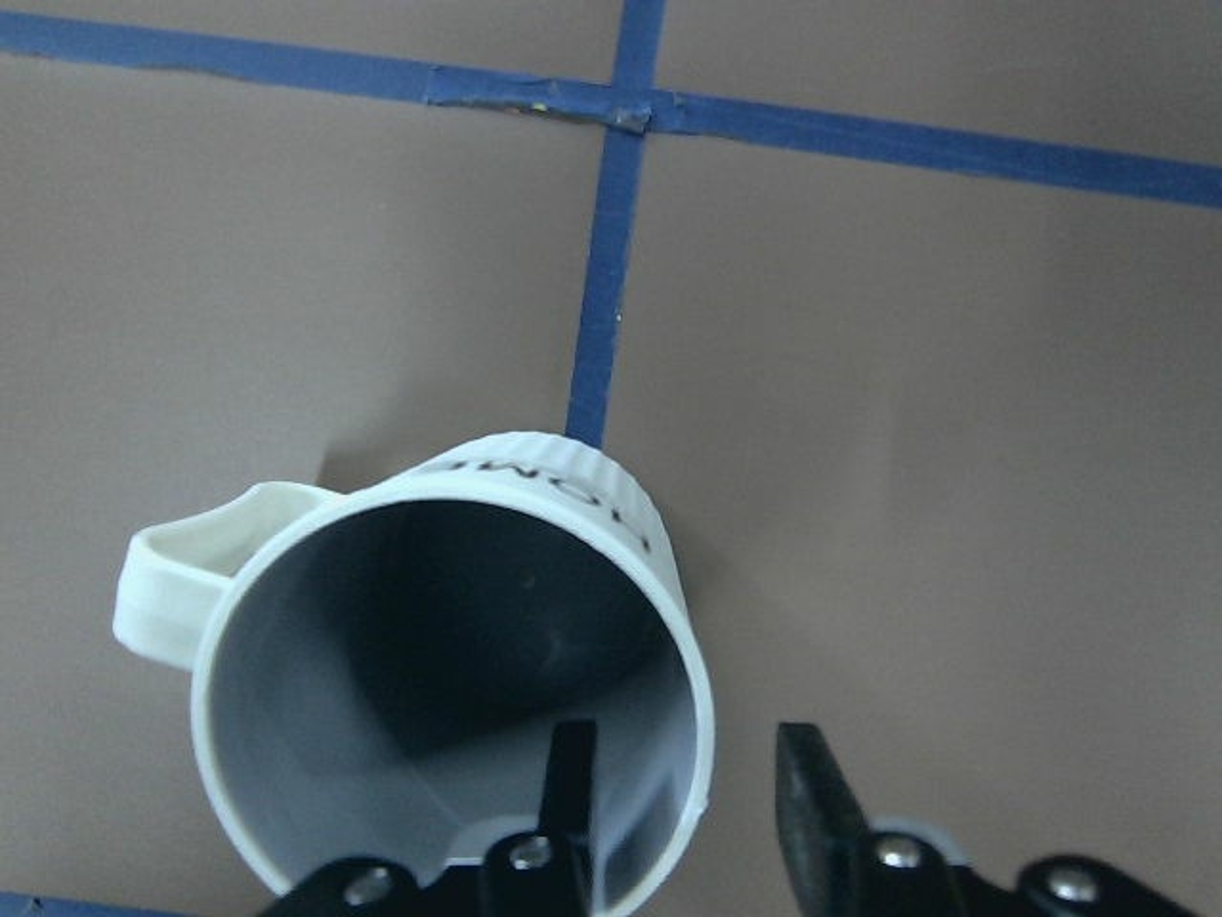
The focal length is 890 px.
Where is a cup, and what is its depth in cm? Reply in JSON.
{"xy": [367, 744], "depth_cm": 18.3}
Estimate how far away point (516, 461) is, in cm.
18.9
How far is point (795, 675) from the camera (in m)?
0.239
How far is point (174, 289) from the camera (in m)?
0.228
